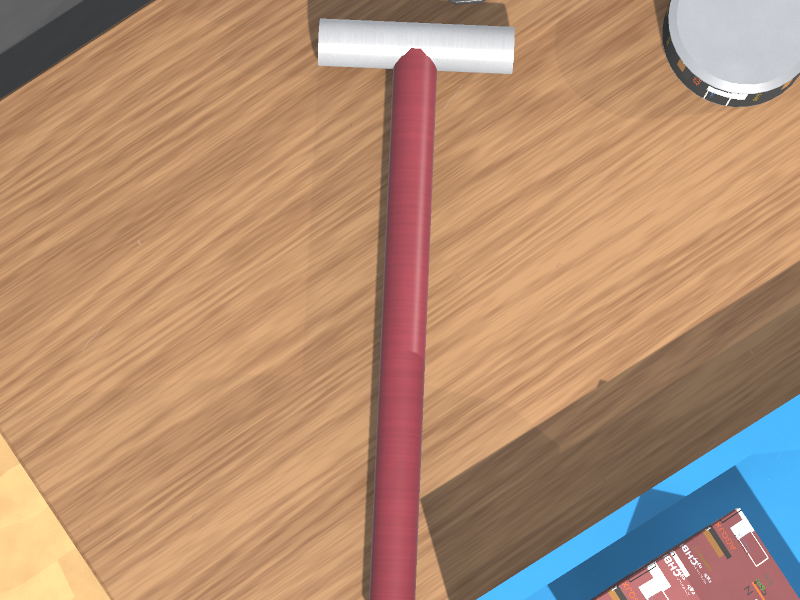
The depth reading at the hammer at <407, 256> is 44.4 inches.
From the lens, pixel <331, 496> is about 44.4 inches away.
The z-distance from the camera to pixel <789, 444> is 44.5 inches.
